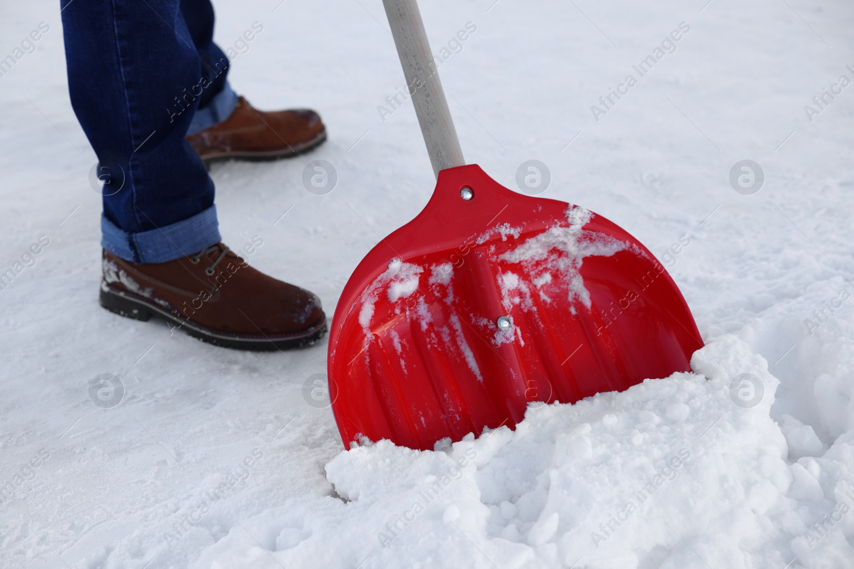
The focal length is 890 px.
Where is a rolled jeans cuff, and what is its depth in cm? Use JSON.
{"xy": [162, 239], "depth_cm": 110.2}
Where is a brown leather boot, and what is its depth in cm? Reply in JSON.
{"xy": [215, 299], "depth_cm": 111.7}
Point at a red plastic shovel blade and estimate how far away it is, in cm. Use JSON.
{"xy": [498, 315], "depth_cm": 96.0}
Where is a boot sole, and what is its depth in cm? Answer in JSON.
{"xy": [202, 332], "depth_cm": 113.1}
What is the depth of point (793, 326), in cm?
99.2
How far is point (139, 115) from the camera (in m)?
1.021
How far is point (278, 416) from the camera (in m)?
1.008
